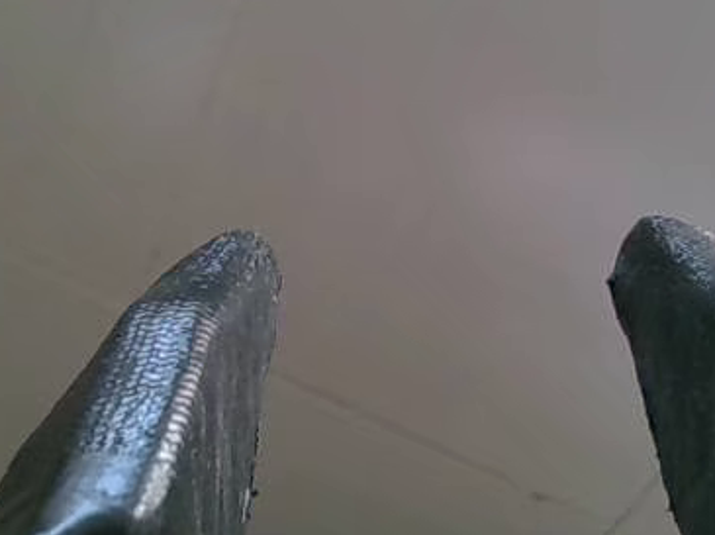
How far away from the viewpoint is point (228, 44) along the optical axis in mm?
234

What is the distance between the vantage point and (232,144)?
0.250 metres

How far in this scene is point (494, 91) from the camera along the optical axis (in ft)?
0.737

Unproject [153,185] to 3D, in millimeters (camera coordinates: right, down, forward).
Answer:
(-67, -27, 263)

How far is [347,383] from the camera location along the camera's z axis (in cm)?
28.6

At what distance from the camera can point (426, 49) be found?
0.223 meters

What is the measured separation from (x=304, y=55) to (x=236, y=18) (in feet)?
0.075

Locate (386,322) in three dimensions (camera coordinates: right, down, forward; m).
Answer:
(0.010, 0.018, 0.270)

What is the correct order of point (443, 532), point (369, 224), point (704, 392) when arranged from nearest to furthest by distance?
point (704, 392)
point (369, 224)
point (443, 532)

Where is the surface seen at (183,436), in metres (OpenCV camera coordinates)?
(-0.014, 0.013, 0.064)

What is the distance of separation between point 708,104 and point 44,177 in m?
0.212

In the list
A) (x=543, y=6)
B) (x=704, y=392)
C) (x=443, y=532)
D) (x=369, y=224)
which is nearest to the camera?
(x=704, y=392)

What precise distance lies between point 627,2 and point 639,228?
13.2cm

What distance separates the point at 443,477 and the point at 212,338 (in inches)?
9.51

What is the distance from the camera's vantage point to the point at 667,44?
0.208 metres

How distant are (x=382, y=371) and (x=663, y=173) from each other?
0.115m

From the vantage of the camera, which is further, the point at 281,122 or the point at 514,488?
the point at 514,488

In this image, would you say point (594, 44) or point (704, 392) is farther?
point (594, 44)

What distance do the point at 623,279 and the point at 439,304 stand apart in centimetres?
16.1

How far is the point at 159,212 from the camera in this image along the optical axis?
268mm

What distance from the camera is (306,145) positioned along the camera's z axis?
9.63 inches

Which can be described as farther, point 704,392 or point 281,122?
point 281,122

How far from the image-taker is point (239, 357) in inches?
3.17
